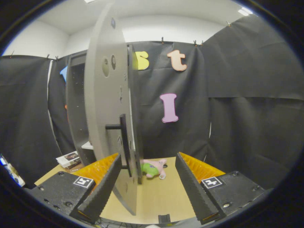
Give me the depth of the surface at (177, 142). 104.4 centimeters
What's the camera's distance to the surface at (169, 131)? 103.6 centimeters
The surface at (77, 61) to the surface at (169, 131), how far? 100.0 centimeters
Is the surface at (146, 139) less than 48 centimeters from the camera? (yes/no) no
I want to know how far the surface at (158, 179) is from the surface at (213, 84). 100.6 centimeters
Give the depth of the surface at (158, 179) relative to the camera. 66.0 centimeters
